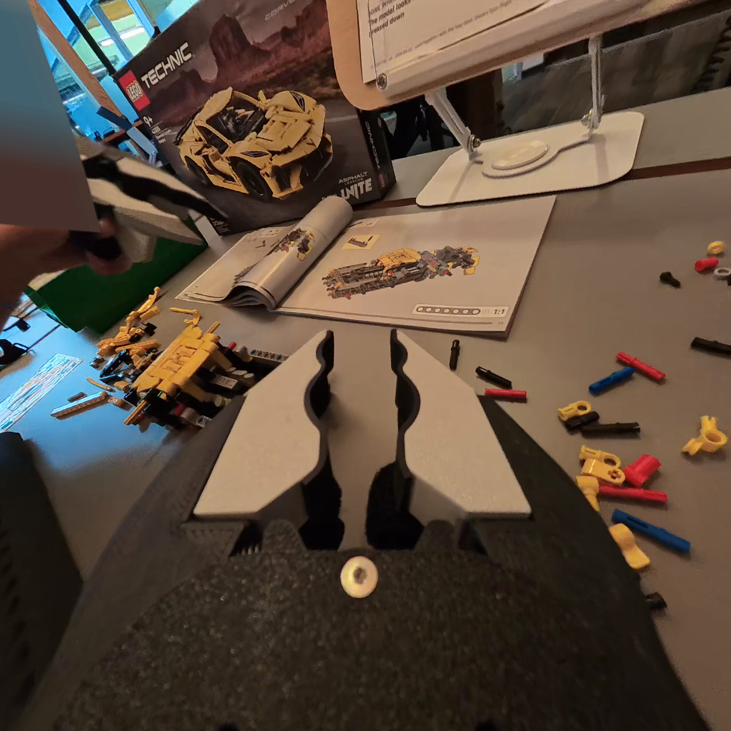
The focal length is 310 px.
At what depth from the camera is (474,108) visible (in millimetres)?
1863

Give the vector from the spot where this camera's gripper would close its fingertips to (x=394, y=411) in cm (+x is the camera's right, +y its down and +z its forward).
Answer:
(2.1, 4.8, 6.4)

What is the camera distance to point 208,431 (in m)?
0.08

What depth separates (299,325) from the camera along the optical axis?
330 millimetres

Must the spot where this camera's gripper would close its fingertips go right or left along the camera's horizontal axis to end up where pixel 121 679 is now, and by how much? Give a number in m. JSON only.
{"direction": "left", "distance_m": 0.031}

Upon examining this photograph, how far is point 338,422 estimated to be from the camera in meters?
0.23

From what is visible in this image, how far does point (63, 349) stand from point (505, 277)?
2.407 feet

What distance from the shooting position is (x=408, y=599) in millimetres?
47

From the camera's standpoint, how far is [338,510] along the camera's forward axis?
18.6cm

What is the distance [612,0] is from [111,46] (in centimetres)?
709.3

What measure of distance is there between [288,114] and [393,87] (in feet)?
0.62

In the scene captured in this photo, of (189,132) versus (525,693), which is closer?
(525,693)

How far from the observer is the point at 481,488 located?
0.07 meters

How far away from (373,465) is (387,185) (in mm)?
439

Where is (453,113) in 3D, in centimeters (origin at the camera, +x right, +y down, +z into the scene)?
(10.7, -30.6, 37.2)

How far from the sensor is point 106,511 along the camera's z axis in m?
0.26

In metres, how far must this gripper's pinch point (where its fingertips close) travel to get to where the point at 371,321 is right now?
0.14

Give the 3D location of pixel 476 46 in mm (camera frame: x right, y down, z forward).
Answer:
(89, -257, 247)

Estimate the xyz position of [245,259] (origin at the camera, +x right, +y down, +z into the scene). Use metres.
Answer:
(-0.200, -0.177, 0.511)

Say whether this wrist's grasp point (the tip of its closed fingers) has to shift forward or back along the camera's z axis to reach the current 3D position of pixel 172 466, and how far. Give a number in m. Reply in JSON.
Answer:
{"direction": "back", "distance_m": 0.080}

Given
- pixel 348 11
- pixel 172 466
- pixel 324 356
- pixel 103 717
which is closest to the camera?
pixel 103 717

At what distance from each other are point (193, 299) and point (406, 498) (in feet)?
1.69

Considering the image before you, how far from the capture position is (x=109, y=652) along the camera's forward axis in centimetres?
4.2

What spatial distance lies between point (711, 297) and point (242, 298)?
0.42 metres

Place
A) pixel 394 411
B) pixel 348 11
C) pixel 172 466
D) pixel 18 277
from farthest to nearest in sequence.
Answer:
pixel 348 11, pixel 18 277, pixel 394 411, pixel 172 466

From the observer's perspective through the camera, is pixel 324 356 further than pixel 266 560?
Yes

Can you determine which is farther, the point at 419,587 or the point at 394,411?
the point at 394,411
